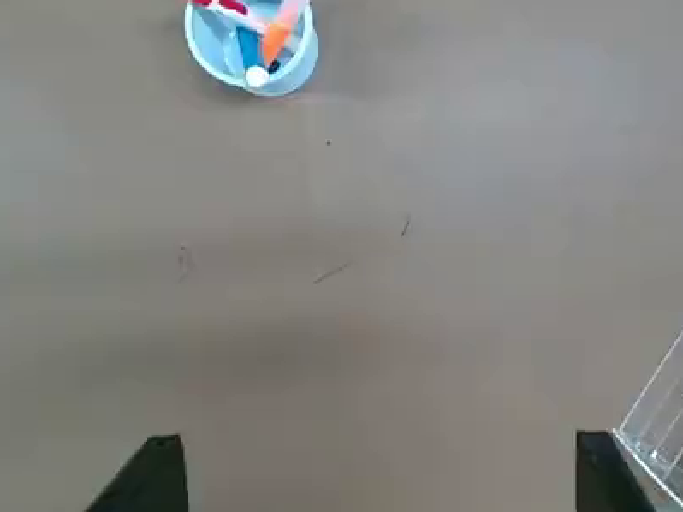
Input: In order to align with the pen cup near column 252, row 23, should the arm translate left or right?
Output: That's left.
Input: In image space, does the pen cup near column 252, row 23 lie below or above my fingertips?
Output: In the image, the pen cup near column 252, row 23 is above the fingertips.
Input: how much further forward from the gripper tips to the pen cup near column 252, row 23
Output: Around 35.6 centimeters forward.
